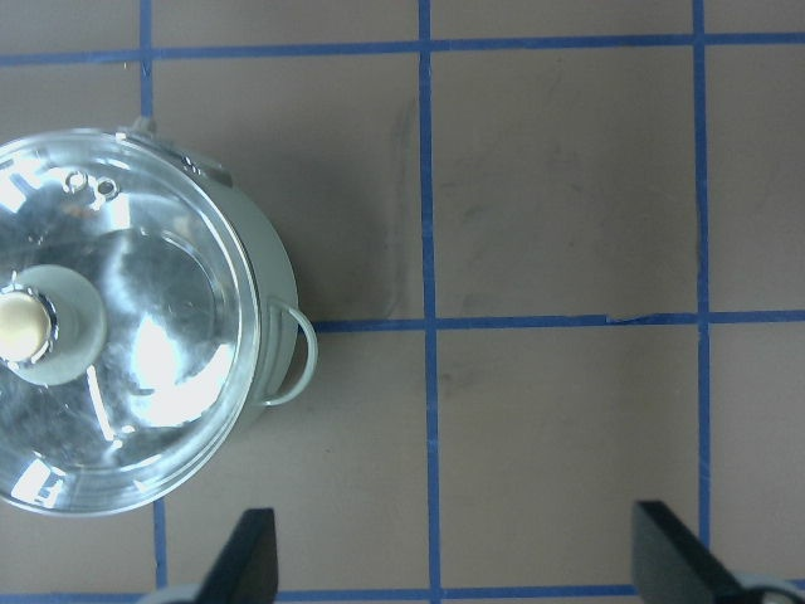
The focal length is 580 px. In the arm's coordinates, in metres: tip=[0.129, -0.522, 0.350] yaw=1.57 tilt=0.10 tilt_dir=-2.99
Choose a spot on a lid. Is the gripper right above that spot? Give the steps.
Lid: at (130, 330)
Going straight down, the gripper lands at: (427, 371)
Offset right in the image ≈ -0.194 m
Offset up in the image ≈ 0.045 m
Image right, in the arm's axes = (cos(yaw), sin(yaw)) = (cos(1.57), sin(1.57)) = (0.001, 1.000)
Image up, in the arm's axes = (-sin(yaw), cos(yaw)) = (-1.000, 0.001)
Move = offset right × image right + offset up × image up = -0.194 × (0.001, 1.000) + 0.045 × (-1.000, 0.001) = (-0.045, -0.194) m
New position = tip + move = (0.129, -0.522) + (-0.045, -0.194) = (0.084, -0.716) m
Length of the move = √((-0.045)² + (-0.194)²) = 0.199 m
Lined up (within 0.02 m)? 0.199 ≥ 0.02, so no
